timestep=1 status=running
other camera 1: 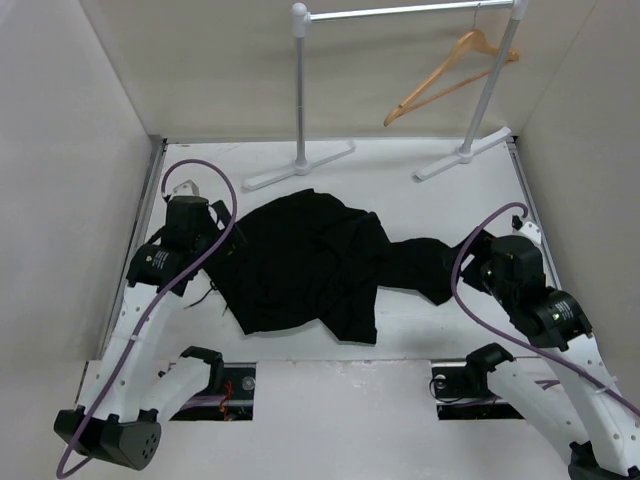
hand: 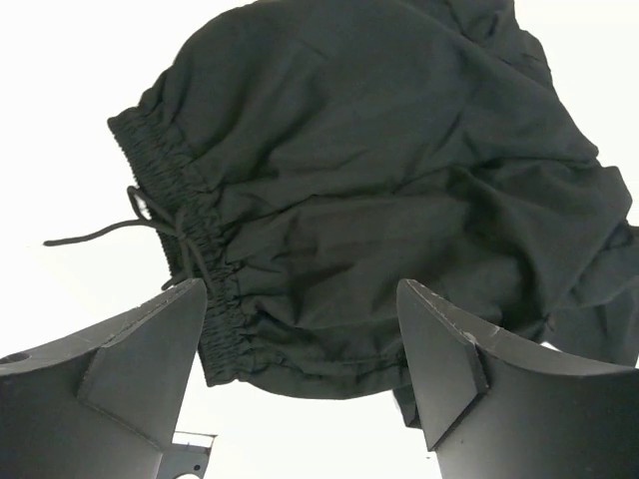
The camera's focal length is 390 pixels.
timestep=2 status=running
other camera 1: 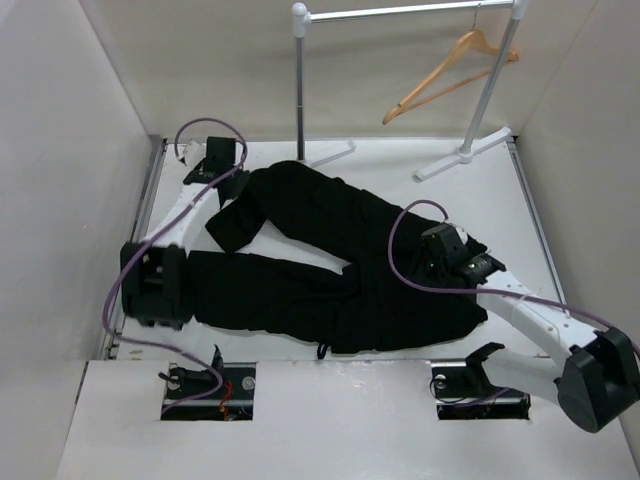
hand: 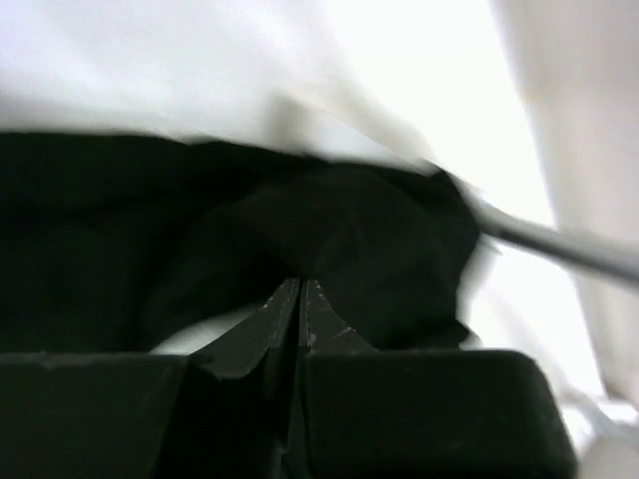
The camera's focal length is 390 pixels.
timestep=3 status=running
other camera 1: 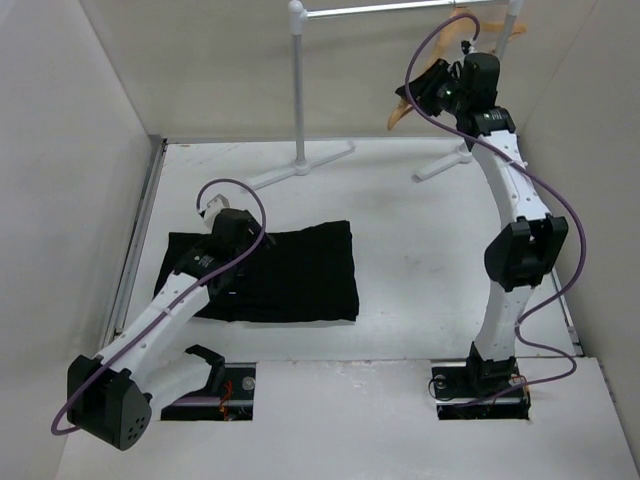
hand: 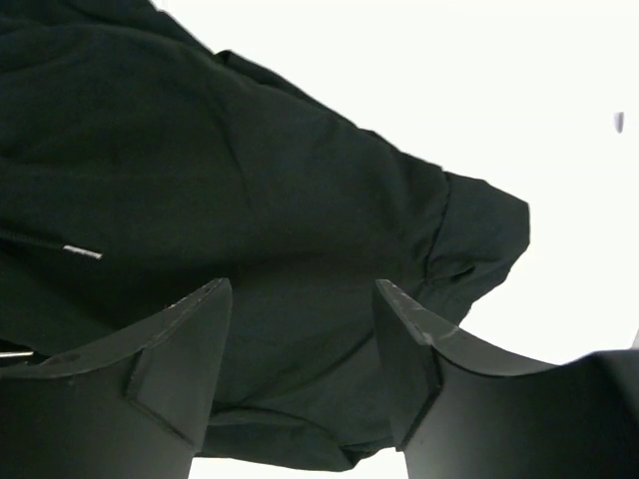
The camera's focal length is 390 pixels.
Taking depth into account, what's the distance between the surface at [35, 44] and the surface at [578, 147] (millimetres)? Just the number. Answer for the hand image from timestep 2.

438

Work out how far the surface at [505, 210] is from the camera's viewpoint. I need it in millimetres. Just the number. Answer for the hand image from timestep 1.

354

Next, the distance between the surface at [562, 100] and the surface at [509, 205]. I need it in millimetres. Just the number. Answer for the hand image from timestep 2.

125

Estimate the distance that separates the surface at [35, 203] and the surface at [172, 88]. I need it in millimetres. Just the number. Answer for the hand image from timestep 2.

103

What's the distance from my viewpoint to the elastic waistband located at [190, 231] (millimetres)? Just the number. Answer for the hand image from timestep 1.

313

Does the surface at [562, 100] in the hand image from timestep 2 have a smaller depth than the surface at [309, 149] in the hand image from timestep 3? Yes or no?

No.

